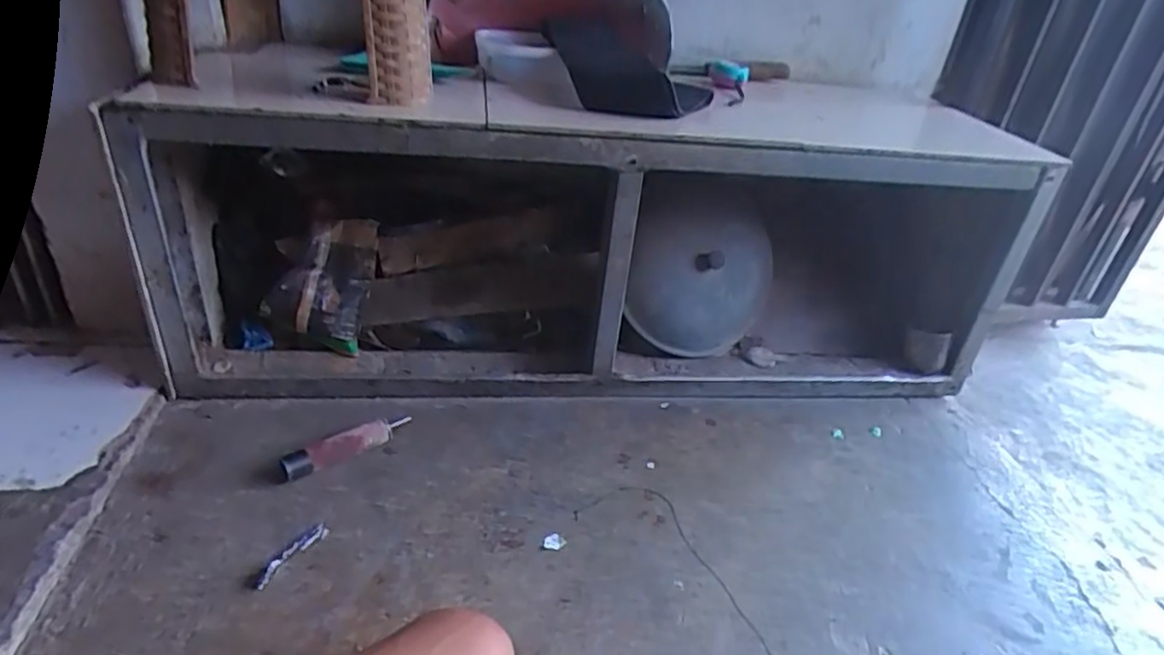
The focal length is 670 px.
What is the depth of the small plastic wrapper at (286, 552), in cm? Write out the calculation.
Opposite edges: (251, 587), (325, 524)
Real size ≈ 10.4 cm
Size in pixels = sqrt((325 - 251)^2 + (587 - 524)^2) = 97 px
Depth = focal length * real size / size in pixels = 670 * 10.4 / 97 = 71.8 cm
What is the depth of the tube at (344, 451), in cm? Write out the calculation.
Opposite edges: (281, 472), (411, 417)
Real size ≈ 17.9 cm
Size in pixels = sqrt((411 - 281)^2 + (472 - 417)^2) = 141 px
Depth = focal length * real size / size in pixels = 670 * 17.9 / 141 = 85.1 cm
